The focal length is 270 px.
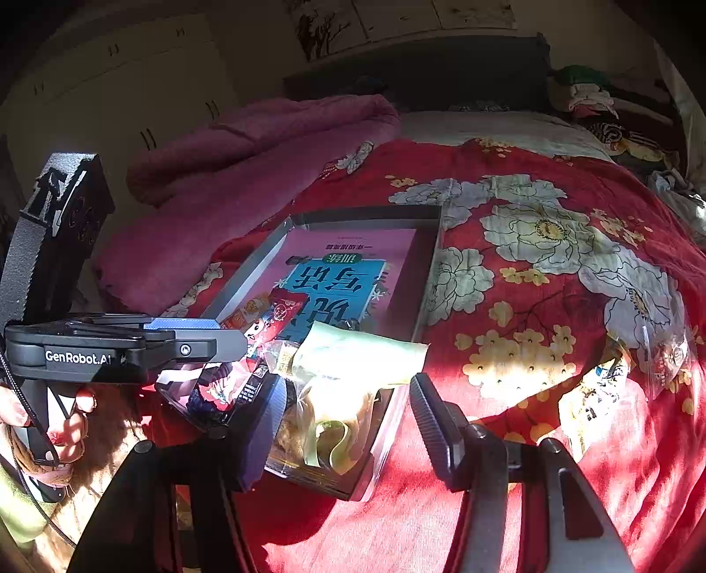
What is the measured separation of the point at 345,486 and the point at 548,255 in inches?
10.56

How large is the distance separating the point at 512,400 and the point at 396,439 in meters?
0.08

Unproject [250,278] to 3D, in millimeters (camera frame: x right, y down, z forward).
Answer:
(-127, -39, 330)

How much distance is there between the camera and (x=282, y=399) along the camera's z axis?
0.11 meters

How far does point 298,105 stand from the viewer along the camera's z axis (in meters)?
0.75

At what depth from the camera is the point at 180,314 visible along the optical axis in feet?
1.18

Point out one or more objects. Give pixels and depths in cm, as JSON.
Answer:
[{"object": "pale green snack bag", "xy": [348, 375], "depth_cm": 15.6}]

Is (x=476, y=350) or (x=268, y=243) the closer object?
(x=476, y=350)

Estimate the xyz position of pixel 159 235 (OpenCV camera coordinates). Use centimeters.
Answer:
(-33.2, -12.8, 37.6)

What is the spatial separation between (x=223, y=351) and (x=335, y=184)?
0.46m

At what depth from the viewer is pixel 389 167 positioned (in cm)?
50.9

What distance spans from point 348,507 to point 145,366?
13.8cm

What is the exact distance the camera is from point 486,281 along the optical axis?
0.22 metres

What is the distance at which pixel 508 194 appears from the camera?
12.54 inches

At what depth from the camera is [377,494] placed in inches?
5.44

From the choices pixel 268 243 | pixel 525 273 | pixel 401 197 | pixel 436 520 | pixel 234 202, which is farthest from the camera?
pixel 234 202

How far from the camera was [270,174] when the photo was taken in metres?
0.52

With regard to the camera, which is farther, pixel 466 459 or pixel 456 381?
pixel 456 381
